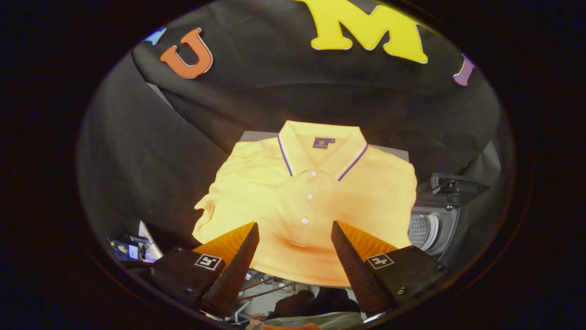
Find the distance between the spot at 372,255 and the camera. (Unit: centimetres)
7.4 cm
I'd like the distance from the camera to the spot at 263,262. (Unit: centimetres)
19.6 cm
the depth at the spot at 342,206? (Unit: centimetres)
20.1 cm
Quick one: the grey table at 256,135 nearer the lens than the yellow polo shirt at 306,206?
no
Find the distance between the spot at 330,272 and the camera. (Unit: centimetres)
16.8 cm
